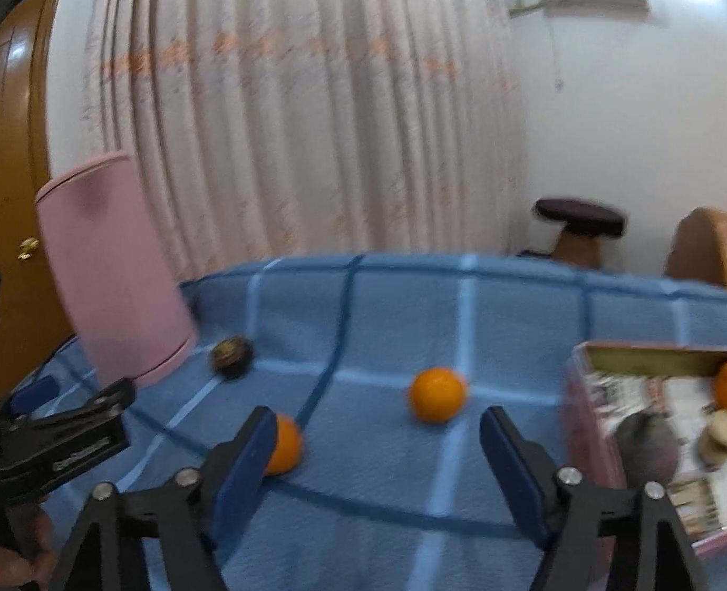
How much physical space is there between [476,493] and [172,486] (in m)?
0.151

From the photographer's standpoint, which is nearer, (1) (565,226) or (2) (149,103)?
(2) (149,103)

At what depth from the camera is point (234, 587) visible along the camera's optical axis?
0.102 metres

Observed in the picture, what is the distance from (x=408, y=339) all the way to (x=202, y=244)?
84.5 cm

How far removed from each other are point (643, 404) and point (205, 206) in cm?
102.5

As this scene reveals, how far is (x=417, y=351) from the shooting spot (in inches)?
9.96

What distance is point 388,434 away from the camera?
19.3 cm

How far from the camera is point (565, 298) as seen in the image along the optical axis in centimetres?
23.1

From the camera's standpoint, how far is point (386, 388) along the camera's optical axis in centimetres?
23.3

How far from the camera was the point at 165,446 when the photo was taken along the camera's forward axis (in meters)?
0.194

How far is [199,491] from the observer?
0.061 metres

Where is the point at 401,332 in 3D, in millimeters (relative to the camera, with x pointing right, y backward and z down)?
(32, -264, 31)

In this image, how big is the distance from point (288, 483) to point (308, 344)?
0.450 feet

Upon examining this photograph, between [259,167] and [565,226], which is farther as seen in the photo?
[565,226]

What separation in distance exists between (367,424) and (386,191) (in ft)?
3.950

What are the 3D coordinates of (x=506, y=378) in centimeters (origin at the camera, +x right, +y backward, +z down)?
(10.8, -22.0, 6.1)

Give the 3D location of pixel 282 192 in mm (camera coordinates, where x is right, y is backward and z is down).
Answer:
(-274, -1042, -355)

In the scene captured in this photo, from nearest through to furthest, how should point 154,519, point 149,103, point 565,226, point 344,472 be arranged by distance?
point 154,519
point 344,472
point 149,103
point 565,226

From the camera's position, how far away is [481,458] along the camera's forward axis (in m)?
0.164

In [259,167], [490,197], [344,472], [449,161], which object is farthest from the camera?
[490,197]

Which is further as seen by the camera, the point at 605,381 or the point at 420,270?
the point at 420,270

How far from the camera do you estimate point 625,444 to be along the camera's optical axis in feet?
0.358

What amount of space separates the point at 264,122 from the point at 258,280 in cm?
85.0
